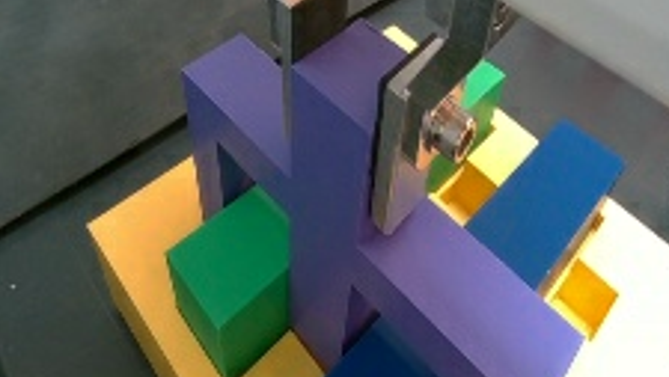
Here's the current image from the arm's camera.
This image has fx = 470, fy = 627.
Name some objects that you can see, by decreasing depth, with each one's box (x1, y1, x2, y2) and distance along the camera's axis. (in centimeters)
- green block: [425, 59, 505, 193], 25.3 cm
- blue block: [467, 122, 624, 288], 21.9 cm

